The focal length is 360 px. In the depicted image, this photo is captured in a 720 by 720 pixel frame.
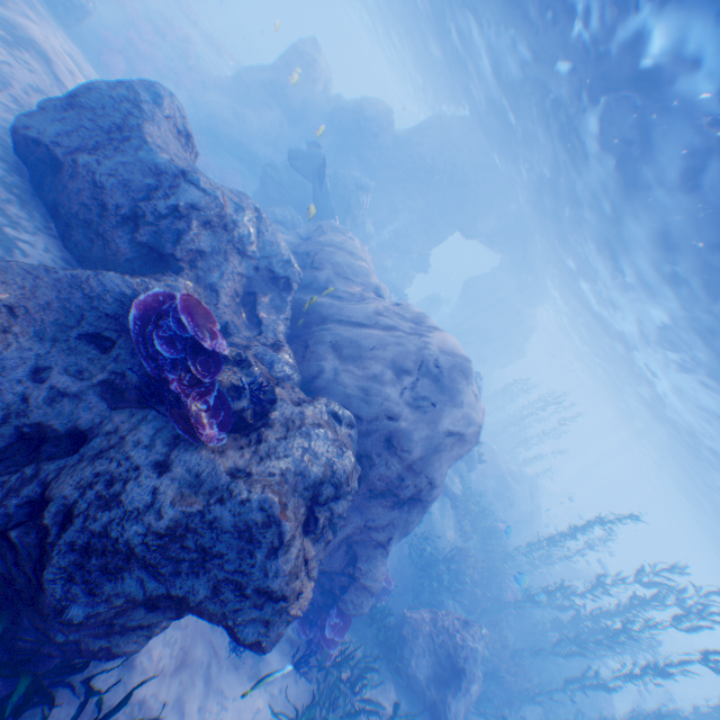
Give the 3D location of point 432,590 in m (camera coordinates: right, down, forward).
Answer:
(2.57, 8.14, 12.74)

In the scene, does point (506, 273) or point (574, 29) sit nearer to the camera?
point (574, 29)

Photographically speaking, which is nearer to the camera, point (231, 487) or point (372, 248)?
point (231, 487)

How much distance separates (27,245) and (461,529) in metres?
17.5

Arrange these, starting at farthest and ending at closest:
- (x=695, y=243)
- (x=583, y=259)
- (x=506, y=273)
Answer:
(x=506, y=273) → (x=583, y=259) → (x=695, y=243)

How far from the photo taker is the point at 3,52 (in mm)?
8383

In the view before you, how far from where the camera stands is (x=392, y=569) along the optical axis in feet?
41.4

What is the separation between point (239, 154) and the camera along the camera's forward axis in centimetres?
2283

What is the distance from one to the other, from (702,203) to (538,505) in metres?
26.4

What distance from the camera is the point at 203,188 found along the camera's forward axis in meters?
6.77

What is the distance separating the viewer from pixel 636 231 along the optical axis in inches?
542

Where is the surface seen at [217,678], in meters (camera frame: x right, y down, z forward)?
(-2.50, 5.60, 6.32)

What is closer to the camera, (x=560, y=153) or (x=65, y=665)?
(x=65, y=665)

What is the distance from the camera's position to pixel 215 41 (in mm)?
29625

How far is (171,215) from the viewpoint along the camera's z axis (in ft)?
20.9

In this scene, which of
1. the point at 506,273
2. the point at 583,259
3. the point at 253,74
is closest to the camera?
the point at 583,259

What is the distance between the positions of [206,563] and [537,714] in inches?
671

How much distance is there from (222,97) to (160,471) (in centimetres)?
2812

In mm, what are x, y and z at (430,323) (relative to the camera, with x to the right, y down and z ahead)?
(1910, -993, 9781)

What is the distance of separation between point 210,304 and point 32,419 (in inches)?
144

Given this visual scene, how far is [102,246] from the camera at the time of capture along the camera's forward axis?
6254 mm

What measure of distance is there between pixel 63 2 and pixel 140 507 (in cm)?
2190

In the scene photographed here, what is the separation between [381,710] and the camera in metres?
8.36
